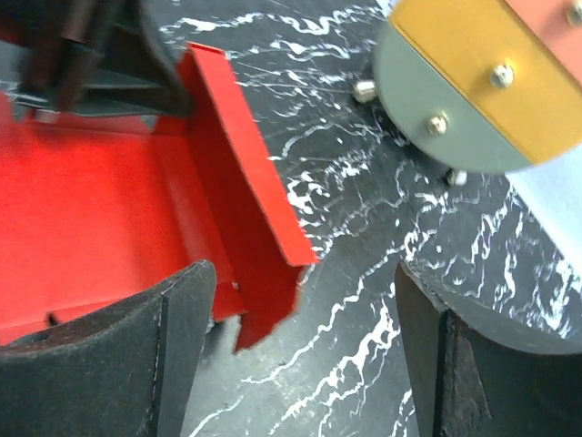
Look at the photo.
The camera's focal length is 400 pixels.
The camera is separated from point (430, 370) by 10.0 cm.
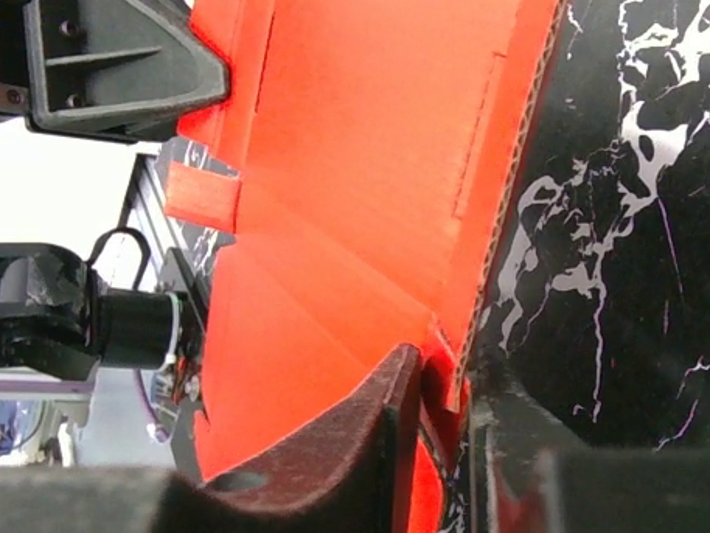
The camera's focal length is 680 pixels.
The camera is separated from point (45, 41) by 28.9 cm.
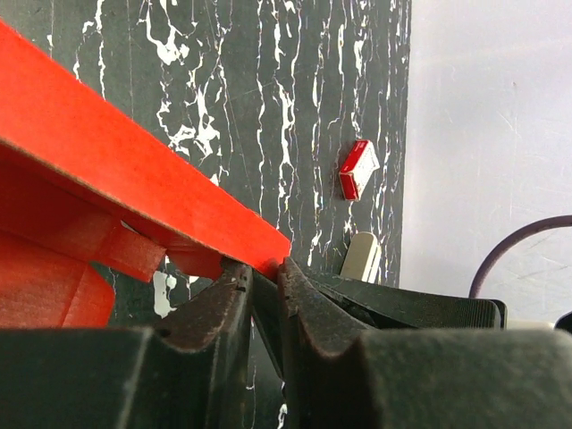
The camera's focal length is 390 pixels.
The camera is separated from point (213, 83) by 24.3 cm.
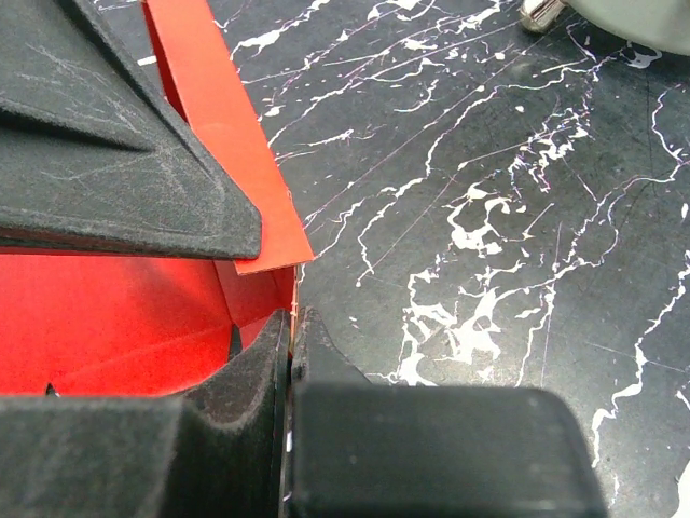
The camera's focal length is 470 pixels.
The camera is separated from point (125, 220) by 10.4 cm.
